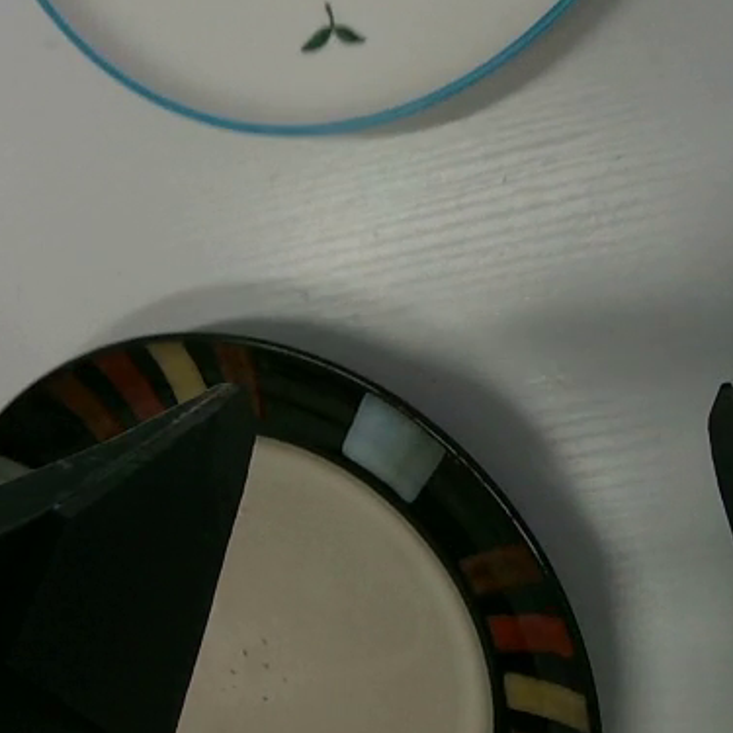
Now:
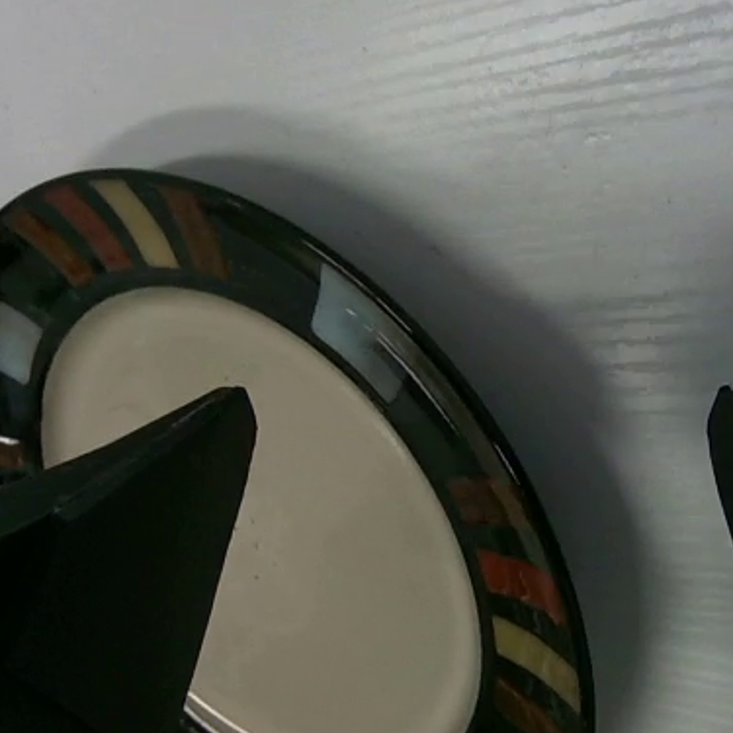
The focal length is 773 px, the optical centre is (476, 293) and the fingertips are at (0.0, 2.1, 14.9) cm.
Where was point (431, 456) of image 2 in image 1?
[446, 542]
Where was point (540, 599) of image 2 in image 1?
[549, 643]
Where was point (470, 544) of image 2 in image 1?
[482, 613]
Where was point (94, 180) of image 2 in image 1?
[148, 344]
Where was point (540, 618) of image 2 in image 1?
[547, 661]
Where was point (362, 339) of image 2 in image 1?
[390, 451]
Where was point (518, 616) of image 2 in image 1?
[528, 667]
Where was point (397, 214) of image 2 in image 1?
[404, 353]
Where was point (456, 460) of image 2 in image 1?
[471, 540]
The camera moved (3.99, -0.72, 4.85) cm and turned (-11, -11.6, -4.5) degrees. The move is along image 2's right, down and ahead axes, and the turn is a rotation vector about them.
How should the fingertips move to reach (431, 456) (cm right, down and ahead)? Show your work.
In image 1: (446, 542)
Lens distortion: small
Without the rotation = (446, 542) rotated by (11, 11.6, 4.5) degrees = (589, 390)
Shift in x = 589 - 431 = 158 px
Pixels from centre = 589 - 476 = 113 px
Depth = (focal length * move right - pixels from centre * move ahead) / shift = (773 * 3.99 - 113 * 4.85) / 158 = (3084.27 - 548.05) / 158 = 2536.22 / 158 = 16.1 cm
Right of the camera = (x - centre x) * depth / focal length = (431 - 476) * 16.1 / 773 = -0.9 cm
Down from the camera = (y - centre y) * depth / focal length = (456 - 293) * 16.1 / 773 = 3.4 cm
From the fingertips = (right, down, depth) - fingertips = (-0.9, 3.4, 16.1) - (0.0, 2.1, 14.9) = (-0.9, 1.3, 1.2) cm
Between the fingers? maybe
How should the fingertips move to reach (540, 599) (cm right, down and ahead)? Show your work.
In image 1: (549, 643)
Lens distortion: small
Without the rotation = (549, 643) rotated by (11, 11.6, 4.5) degrees = (680, 496)
Shift in x = 680 - 540 = 140 px
Pixels from centre = 680 - 476 = 204 px
Depth = (focal length * move right - pixels from centre * move ahead) / shift = (773 * 3.99 - 204 * 4.85) / 140 = (3084.27 - 989.4) / 140 = 2094.87 / 140 = 15.0 cm
Right of the camera = (x - centre x) * depth / focal length = (540 - 476) * 15.0 / 773 = 1.2 cm
Down from the camera = (y - centre y) * depth / focal length = (599 - 293) * 15.0 / 773 = 5.9 cm
From the fingertips = (right, down, depth) - fingertips = (1.2, 5.9, 15.0) - (0.0, 2.1, 14.9) = (1.2, 3.8, 0.1) cm
Between the fingers? no
